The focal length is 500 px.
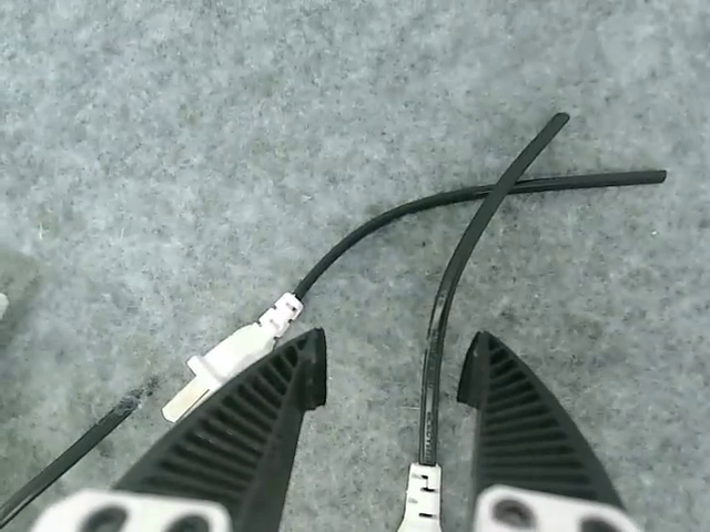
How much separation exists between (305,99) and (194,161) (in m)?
0.047

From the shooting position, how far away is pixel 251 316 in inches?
6.88

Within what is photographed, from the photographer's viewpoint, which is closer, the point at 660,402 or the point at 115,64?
the point at 660,402

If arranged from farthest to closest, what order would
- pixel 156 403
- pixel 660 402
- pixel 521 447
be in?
1. pixel 156 403
2. pixel 660 402
3. pixel 521 447

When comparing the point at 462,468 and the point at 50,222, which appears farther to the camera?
the point at 50,222

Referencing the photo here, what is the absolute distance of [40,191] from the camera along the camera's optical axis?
0.642 ft

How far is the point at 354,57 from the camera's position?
0.588 feet

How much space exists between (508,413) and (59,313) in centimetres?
16.6

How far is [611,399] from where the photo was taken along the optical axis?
153mm

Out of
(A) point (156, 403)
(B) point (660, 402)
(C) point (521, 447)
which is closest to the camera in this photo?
(C) point (521, 447)

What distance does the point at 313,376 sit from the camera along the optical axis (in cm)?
11.4

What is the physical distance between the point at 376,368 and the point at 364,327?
14mm

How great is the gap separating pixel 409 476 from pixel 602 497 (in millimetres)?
85

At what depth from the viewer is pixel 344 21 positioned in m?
0.182

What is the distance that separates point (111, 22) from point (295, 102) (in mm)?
84

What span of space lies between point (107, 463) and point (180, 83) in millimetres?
140

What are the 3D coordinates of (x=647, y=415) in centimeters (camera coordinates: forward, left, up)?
(15.0, -8.8, -4.6)

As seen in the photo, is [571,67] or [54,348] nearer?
[571,67]

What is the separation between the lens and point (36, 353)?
18.8cm

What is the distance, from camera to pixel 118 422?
0.583 ft

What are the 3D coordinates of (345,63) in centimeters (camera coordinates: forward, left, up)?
(18.0, 0.2, 7.0)

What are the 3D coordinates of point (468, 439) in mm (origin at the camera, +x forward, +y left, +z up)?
(158, -37, -56)

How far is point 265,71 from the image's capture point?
0.184 metres
